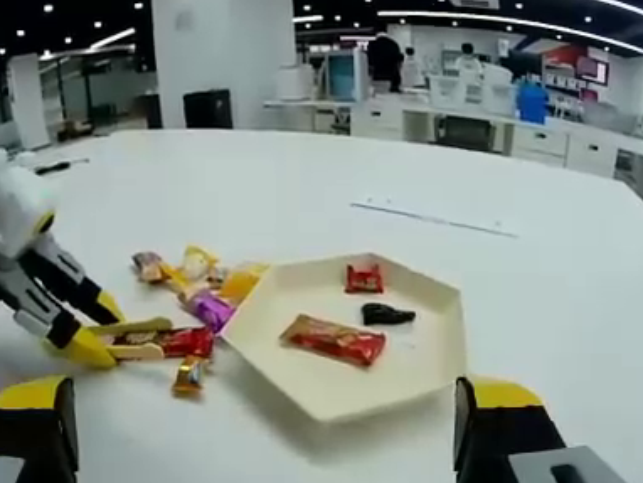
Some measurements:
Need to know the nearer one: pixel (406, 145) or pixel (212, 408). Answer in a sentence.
In this photo, of pixel (406, 145) and pixel (212, 408), the one closer to the camera is pixel (212, 408).
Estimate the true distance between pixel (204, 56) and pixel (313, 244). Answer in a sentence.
The 3D distance between pixel (204, 56) and pixel (313, 244) comes to 289.7 cm.
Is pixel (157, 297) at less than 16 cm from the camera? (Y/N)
N.
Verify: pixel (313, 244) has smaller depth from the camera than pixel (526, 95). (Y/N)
Y.
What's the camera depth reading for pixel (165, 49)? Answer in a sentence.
The z-distance from the camera to pixel (165, 49) is 280.9 cm.
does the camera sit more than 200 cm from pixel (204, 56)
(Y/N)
Y.
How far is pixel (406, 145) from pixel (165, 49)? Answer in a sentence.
The direct distance between pixel (406, 145) and pixel (165, 49) works out to 287.0 cm.
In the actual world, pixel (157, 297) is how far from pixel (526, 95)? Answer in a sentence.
The straight-line distance between pixel (157, 297) and pixel (526, 95) is 250.5 cm.
